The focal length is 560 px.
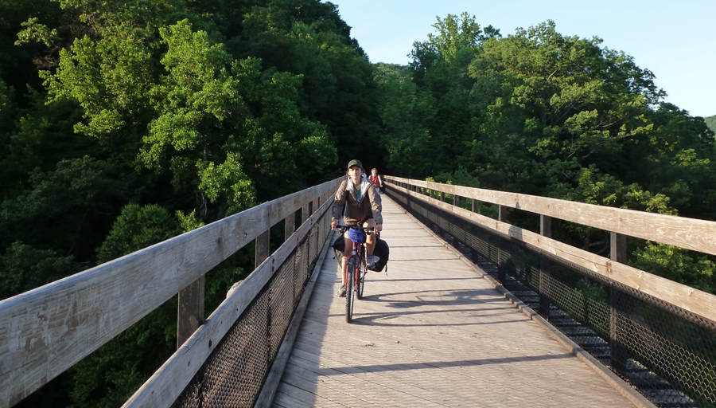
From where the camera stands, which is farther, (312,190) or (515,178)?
(515,178)

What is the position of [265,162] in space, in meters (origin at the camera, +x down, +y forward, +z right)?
(-2.30, 30.89, -5.10)

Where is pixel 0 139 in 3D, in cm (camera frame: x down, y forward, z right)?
(-337, 2920, -1861)

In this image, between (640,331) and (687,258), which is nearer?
(640,331)

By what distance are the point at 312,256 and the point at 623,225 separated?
5068 mm

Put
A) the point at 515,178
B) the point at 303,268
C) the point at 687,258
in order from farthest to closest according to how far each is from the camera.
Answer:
the point at 515,178 > the point at 687,258 > the point at 303,268

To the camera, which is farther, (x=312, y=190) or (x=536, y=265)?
(x=312, y=190)

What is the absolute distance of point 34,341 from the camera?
112cm

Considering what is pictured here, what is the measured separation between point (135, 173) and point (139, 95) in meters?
4.43

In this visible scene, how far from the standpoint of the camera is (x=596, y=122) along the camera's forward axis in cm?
3738

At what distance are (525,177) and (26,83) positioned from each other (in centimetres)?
3379

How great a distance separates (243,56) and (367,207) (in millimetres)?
37629

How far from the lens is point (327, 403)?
10.8 feet

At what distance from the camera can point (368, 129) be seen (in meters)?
62.2

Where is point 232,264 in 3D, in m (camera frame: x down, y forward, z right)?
(2.65, 24.72, -5.52)

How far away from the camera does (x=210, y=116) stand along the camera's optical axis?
29.5 metres

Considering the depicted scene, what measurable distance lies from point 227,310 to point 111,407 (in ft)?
63.3

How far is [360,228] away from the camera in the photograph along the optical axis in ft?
19.0

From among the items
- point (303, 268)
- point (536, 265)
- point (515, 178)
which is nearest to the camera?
point (536, 265)

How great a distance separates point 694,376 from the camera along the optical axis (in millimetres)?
3094

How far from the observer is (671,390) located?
3.27 meters

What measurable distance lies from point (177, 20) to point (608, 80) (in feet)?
98.5

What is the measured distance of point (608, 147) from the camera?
36.4 metres
